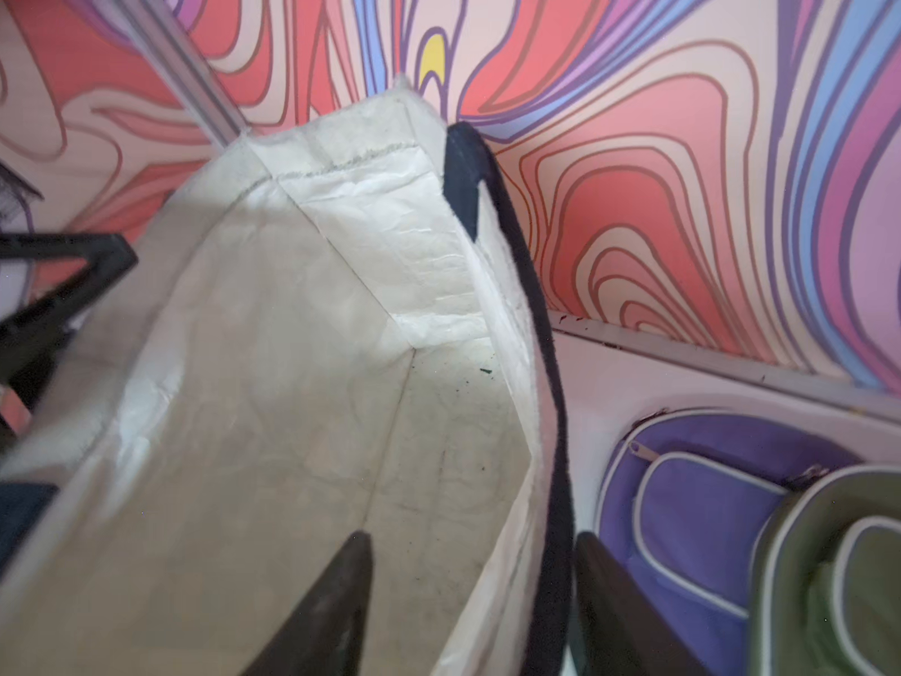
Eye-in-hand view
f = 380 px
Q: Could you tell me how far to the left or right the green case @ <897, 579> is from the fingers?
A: 21.9 centimeters right
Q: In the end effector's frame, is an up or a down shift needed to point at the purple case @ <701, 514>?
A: down
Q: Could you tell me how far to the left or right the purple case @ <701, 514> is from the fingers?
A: 15.2 centimeters right
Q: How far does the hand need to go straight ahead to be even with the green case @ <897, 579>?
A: ~6.2 centimeters
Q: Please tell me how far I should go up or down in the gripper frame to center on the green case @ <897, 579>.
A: 10.2 centimeters down
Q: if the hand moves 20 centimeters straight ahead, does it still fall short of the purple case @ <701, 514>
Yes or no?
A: no
